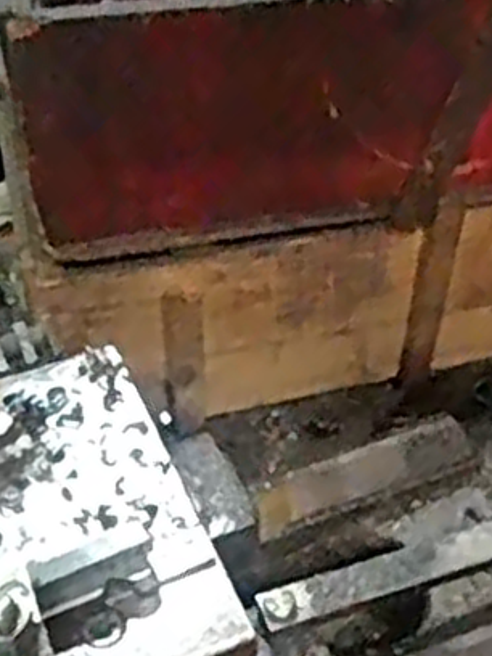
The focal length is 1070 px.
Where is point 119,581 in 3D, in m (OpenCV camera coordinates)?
(-0.053, 0.106, 0.449)

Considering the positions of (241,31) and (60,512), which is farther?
(241,31)

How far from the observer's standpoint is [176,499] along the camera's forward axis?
486 millimetres

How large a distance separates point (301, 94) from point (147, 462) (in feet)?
0.73

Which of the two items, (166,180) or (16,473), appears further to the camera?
(166,180)

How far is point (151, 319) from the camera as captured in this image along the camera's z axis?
0.70m

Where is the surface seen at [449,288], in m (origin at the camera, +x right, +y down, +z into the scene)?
(0.137, -0.027, 0.724)

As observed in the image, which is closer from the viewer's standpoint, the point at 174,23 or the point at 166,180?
the point at 174,23

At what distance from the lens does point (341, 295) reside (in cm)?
70.2

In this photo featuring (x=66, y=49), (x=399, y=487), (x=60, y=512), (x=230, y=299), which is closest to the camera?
(x=60, y=512)

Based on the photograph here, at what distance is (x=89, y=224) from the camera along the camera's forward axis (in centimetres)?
61.0

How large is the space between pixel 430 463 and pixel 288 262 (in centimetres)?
15.7

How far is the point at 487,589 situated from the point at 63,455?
0.23 m

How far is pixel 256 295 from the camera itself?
68.3 cm

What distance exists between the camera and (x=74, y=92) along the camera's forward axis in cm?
55.6

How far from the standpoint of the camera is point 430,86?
1.979 feet

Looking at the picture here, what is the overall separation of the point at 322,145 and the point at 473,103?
3.61 inches

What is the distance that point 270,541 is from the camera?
1.876ft

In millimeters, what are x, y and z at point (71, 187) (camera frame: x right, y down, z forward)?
(-96, -77, 590)

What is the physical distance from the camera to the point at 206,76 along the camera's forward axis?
0.57m

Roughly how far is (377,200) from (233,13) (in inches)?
6.14

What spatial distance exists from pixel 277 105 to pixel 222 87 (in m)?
0.03

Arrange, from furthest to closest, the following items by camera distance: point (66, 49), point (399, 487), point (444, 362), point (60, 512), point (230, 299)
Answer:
point (444, 362), point (230, 299), point (399, 487), point (66, 49), point (60, 512)
